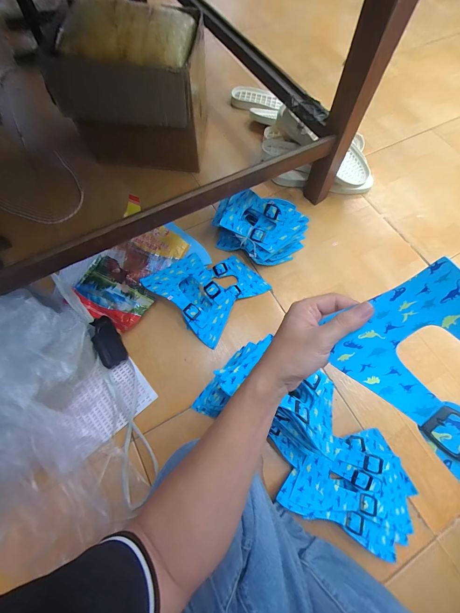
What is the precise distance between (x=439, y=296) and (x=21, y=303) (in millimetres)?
604

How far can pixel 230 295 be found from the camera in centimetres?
59.5

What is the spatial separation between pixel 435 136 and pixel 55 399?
1.284 metres

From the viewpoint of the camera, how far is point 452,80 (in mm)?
1008

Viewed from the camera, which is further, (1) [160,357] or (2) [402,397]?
(1) [160,357]

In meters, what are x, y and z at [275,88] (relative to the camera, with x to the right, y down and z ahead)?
(0.116, -0.551, 0.674)

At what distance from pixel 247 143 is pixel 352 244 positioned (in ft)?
1.472

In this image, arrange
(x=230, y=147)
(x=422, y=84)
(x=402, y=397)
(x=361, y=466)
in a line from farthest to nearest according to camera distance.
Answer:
1. (x=422, y=84)
2. (x=230, y=147)
3. (x=361, y=466)
4. (x=402, y=397)

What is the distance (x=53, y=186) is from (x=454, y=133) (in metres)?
1.283

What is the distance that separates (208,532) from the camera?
0.250m

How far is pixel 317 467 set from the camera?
488 millimetres

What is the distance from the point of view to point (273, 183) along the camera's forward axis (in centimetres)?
77.4

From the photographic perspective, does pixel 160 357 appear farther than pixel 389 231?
No

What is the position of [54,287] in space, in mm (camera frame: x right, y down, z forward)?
(-395, -43, 599)

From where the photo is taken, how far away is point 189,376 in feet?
1.853

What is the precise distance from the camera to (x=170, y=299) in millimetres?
568

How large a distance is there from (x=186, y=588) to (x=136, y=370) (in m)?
0.369

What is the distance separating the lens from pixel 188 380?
22.14 inches

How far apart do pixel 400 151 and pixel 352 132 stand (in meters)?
0.409

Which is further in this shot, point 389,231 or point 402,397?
point 389,231

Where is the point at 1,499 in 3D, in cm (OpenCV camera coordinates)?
(-37.6, 31.7, 43.7)

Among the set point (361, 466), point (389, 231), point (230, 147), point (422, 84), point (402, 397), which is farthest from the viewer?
point (422, 84)

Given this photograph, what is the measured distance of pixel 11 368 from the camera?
0.431 meters
